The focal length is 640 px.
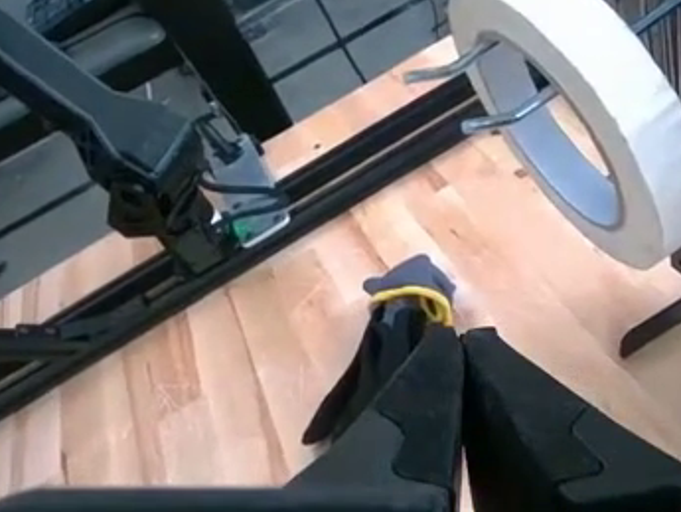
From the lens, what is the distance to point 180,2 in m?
0.80

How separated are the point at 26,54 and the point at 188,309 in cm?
24.7

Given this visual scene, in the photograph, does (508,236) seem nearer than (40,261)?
Yes

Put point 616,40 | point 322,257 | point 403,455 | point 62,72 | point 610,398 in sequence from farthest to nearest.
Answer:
point 322,257, point 62,72, point 610,398, point 616,40, point 403,455

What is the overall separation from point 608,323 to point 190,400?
325 millimetres

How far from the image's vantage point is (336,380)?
0.47 metres

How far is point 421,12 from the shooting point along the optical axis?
8.692 feet

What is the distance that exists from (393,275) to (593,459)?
0.40m

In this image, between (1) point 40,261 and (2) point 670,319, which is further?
(1) point 40,261

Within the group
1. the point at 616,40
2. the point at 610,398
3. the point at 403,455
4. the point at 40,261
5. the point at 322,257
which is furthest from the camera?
the point at 40,261

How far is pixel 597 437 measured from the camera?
65 mm

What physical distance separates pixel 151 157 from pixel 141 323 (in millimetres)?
168

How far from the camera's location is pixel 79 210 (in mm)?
2568

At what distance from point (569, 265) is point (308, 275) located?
0.22m

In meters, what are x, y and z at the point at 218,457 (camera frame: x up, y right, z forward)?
(-0.144, -0.086, 0.472)

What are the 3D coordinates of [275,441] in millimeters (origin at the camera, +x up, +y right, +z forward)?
(-131, -45, 460)

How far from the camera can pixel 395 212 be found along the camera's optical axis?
57.1cm

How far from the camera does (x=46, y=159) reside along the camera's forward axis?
10.106 feet

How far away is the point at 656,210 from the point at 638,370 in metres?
0.24

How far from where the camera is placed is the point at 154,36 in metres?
0.81

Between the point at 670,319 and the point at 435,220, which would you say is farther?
the point at 435,220

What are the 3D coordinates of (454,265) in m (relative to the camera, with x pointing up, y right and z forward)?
(-0.008, 0.091, 0.498)

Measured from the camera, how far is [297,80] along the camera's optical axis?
258.6 cm
